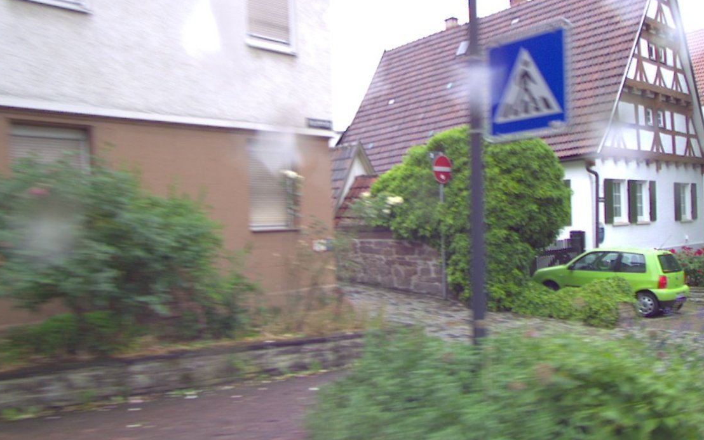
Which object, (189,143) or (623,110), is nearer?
(189,143)

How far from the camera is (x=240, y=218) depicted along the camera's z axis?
9.13 meters

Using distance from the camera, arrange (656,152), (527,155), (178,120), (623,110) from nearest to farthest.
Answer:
(178,120)
(527,155)
(623,110)
(656,152)

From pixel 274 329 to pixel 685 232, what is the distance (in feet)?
64.0

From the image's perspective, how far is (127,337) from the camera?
680cm

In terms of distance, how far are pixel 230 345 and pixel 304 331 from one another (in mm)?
1080

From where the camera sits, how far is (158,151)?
328 inches

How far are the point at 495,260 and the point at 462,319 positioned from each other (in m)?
2.09

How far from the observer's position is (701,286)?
53.1 feet

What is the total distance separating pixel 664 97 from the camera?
67.8 feet

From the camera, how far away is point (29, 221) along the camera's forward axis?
5.53m

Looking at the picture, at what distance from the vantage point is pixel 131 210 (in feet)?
19.8

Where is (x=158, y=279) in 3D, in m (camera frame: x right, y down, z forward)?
(-2.18, 0.65, 7.12)

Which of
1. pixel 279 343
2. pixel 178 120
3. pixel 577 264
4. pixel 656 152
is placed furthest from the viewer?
pixel 656 152

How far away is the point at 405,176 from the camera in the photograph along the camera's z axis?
15378 mm

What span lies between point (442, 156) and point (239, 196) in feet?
20.0

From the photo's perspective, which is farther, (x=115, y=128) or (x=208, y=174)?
(x=208, y=174)

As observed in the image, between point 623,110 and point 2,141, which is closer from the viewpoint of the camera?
point 2,141

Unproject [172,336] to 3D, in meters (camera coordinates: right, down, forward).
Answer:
(-2.07, 1.30, 7.28)

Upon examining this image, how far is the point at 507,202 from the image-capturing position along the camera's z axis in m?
13.1

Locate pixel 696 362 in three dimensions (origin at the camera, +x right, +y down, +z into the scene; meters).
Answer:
(4.50, 1.79, 8.10)

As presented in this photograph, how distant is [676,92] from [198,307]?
19579 millimetres

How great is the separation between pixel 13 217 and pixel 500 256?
9.66 metres
